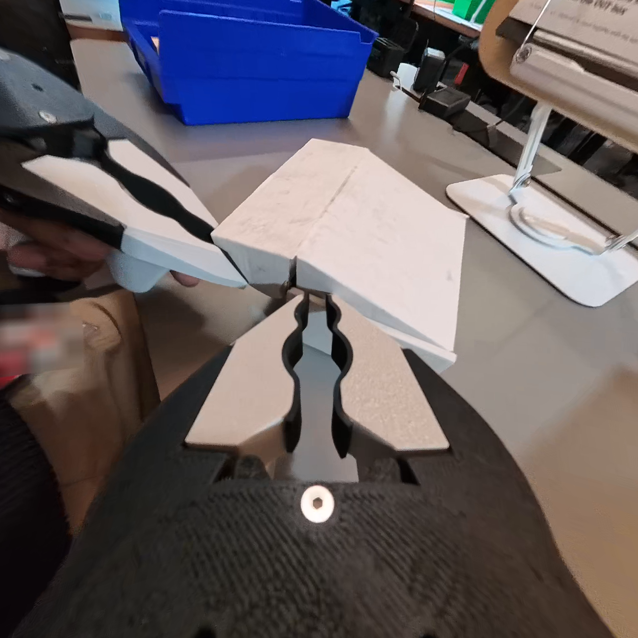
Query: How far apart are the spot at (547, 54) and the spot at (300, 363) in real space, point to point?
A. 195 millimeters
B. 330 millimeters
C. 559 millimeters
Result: B. 330 millimeters
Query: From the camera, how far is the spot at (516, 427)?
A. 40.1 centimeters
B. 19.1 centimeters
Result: B. 19.1 centimeters
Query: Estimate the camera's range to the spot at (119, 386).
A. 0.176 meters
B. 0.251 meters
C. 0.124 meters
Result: B. 0.251 meters
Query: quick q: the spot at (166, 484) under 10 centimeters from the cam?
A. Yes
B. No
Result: A. Yes
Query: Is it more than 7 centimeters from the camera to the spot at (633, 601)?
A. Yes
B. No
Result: A. Yes
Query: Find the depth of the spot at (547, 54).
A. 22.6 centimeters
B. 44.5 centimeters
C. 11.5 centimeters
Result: A. 22.6 centimeters
